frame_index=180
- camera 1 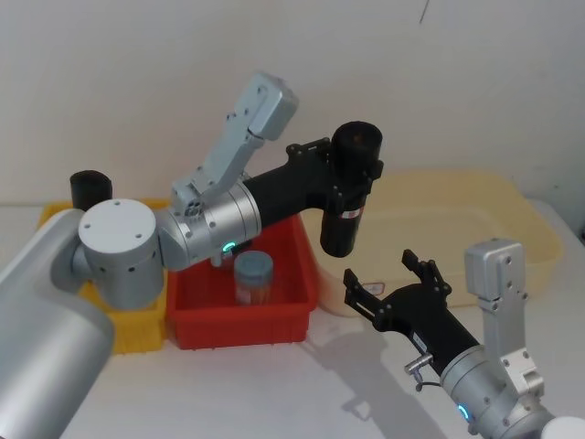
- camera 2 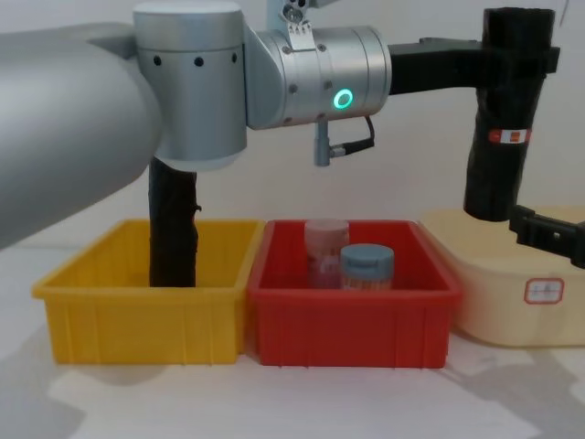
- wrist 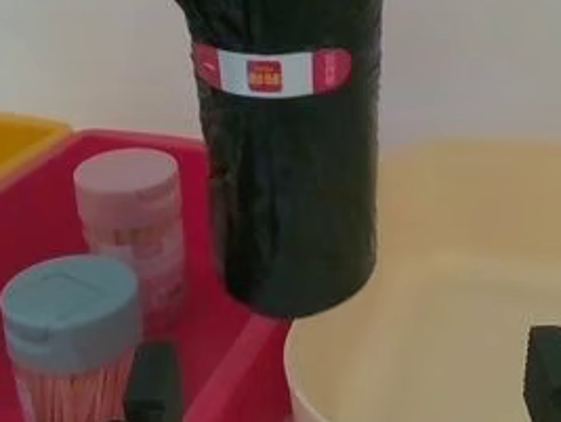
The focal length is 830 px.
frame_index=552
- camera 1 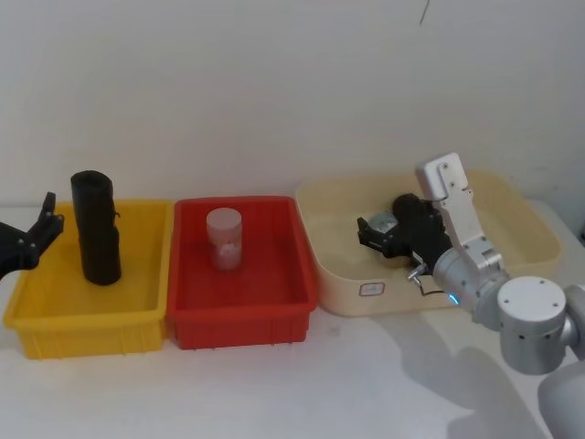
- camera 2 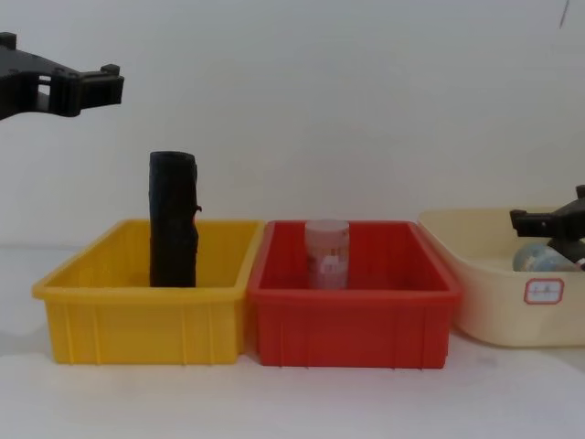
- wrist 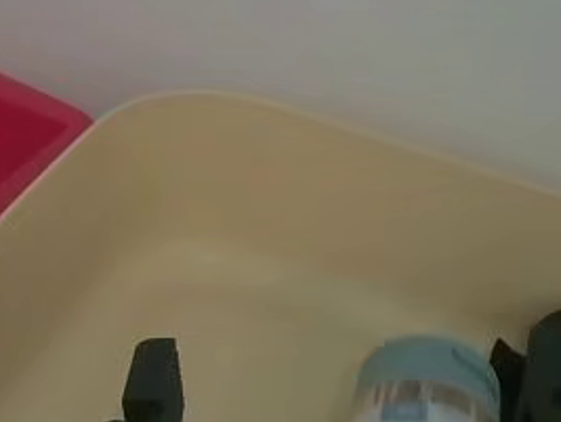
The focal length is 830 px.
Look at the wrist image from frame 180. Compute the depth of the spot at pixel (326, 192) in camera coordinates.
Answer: 18.7 centimetres.
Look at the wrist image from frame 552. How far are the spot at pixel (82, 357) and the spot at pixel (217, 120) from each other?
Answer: 10.0 centimetres.
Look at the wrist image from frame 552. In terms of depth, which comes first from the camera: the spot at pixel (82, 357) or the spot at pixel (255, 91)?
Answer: The spot at pixel (82, 357).
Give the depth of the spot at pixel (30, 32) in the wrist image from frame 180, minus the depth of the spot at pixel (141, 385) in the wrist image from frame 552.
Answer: 41.6 centimetres.
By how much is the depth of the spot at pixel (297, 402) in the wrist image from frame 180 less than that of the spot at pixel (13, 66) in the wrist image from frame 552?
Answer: 16.1 centimetres.
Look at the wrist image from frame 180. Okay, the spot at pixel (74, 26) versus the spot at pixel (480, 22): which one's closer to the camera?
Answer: The spot at pixel (480, 22).
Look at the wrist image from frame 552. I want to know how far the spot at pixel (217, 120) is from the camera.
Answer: 31.9 centimetres.
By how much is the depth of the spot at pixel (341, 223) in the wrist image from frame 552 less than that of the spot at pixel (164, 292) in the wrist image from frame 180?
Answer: 7.8 centimetres.
